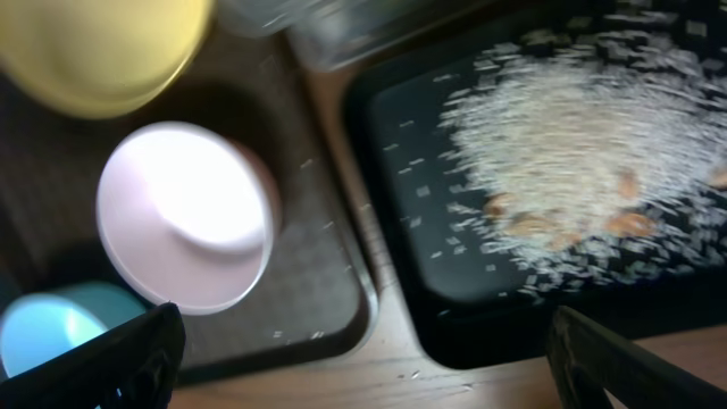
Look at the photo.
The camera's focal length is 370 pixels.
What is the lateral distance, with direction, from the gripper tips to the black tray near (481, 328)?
Close to 8.3 centimeters to the right.
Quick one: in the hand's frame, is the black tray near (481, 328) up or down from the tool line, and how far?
It's 11.4 centimeters down in the gripper's frame.
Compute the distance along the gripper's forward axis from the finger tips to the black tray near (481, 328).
The black tray near (481, 328) is 12.4 centimeters ahead.
